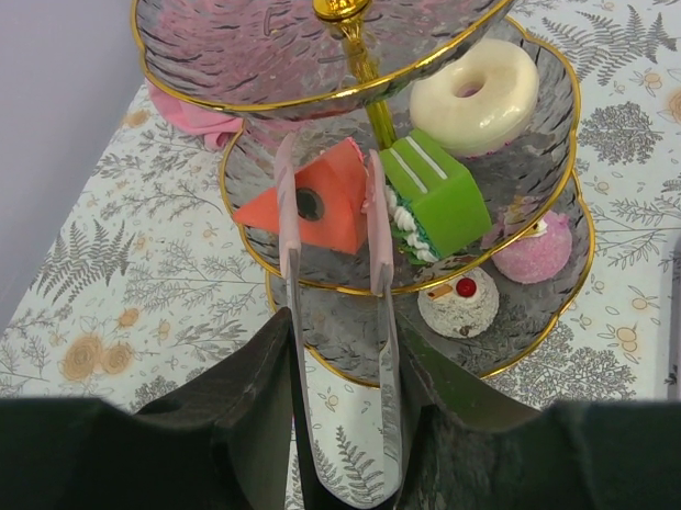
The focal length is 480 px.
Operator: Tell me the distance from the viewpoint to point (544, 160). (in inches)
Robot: about 9 in
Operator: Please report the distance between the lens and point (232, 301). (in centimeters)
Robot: about 41 cm
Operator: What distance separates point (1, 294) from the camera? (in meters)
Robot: about 0.52 m
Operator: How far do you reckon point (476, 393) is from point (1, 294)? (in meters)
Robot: about 0.59 m
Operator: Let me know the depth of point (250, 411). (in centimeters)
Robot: about 7 cm
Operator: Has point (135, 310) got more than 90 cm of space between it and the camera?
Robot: nope
